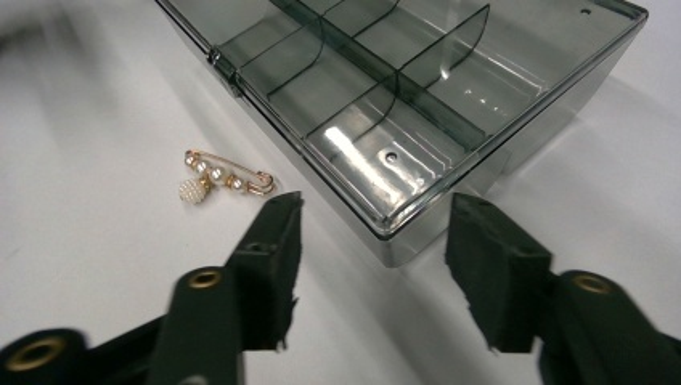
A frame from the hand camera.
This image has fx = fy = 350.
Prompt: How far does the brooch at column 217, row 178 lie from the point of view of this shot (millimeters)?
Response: ~168 mm.

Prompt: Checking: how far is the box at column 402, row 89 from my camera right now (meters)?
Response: ~0.165 m.

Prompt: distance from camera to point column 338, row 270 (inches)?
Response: ~5.7 in.

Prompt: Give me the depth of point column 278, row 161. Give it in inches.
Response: ~6.9 in.

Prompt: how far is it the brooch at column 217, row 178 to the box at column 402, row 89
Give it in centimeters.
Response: ~9.8 cm.

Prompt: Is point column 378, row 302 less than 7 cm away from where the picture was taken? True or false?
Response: False.

